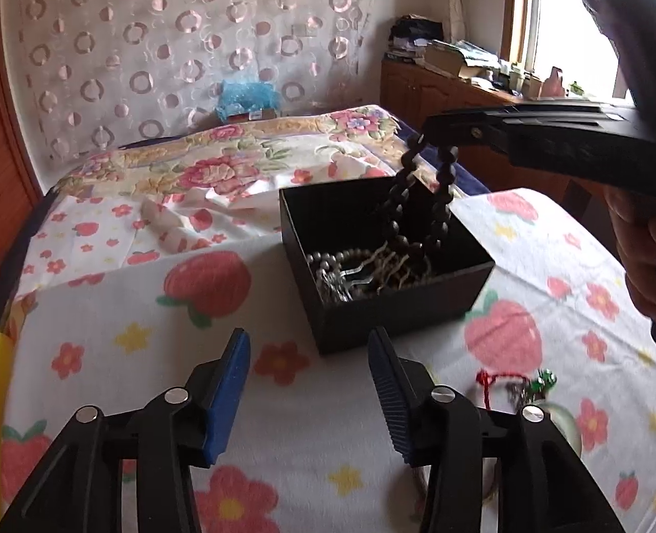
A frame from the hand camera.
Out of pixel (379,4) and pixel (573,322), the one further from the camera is pixel (379,4).
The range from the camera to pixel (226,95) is 1635 mm.
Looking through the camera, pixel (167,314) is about 219 mm away.
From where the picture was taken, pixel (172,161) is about 996 mm away.
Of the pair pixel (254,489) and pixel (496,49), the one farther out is pixel (496,49).
